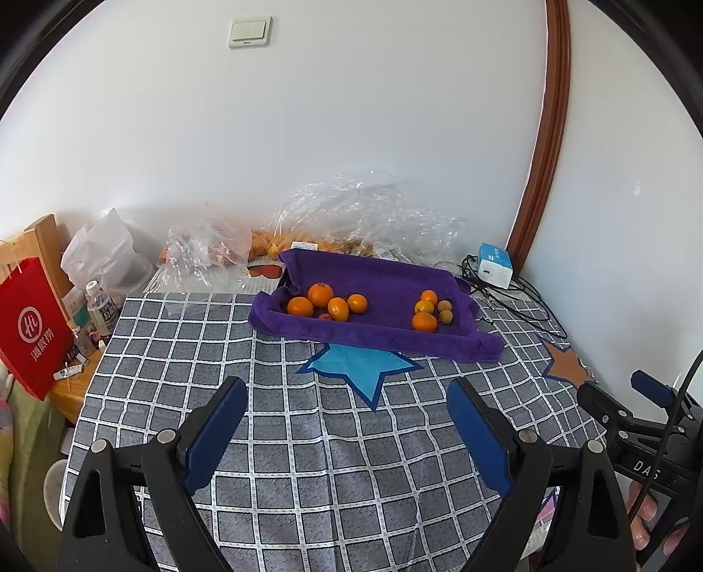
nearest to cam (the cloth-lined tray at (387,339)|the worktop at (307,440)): worktop
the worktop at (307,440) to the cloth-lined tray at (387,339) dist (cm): 18.3
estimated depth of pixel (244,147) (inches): 19.4
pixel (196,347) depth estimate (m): 0.342
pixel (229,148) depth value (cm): 48.7
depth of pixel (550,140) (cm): 49.4
